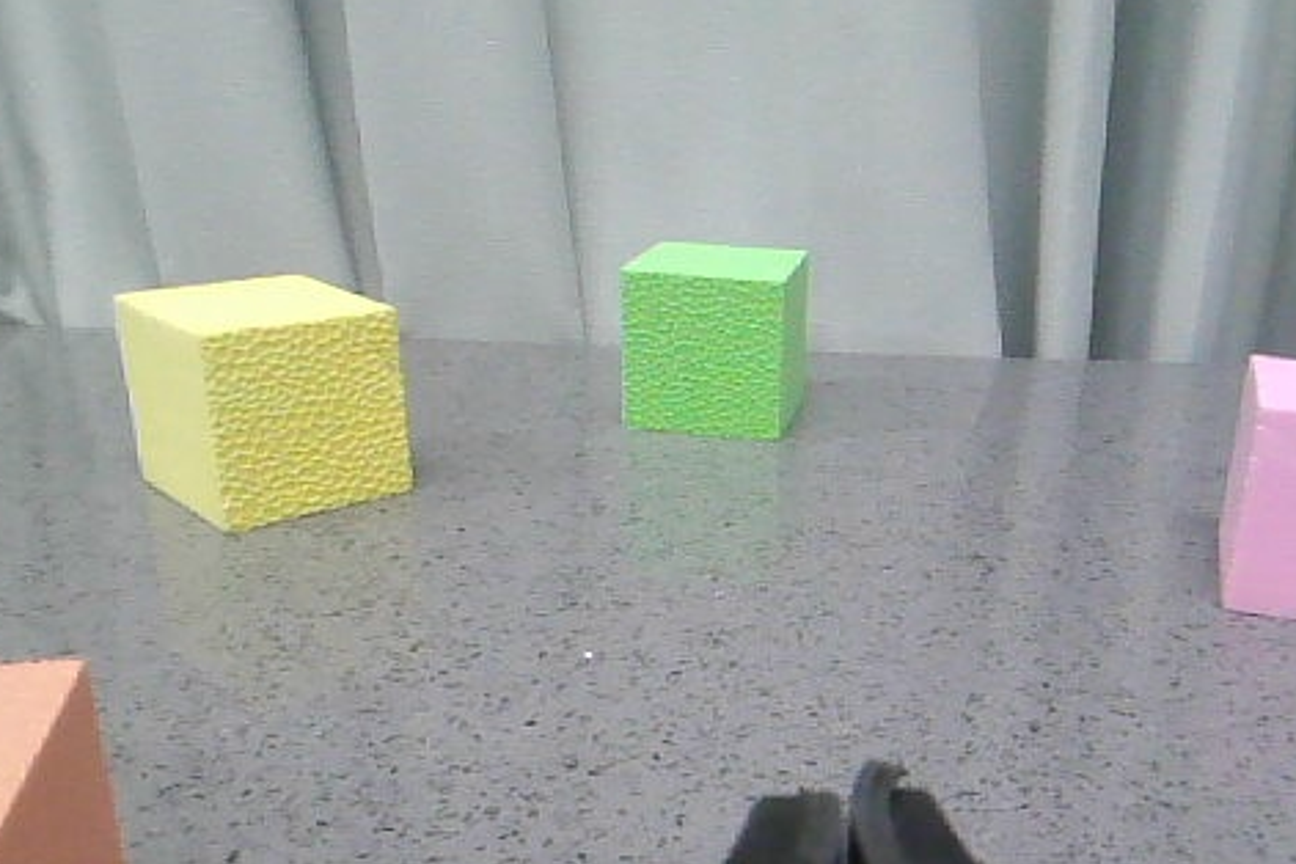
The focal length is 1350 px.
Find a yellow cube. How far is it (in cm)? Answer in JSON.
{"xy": [268, 381], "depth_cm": 39.4}
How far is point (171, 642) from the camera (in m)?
0.34
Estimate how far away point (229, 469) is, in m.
0.40
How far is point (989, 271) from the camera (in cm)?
63.2
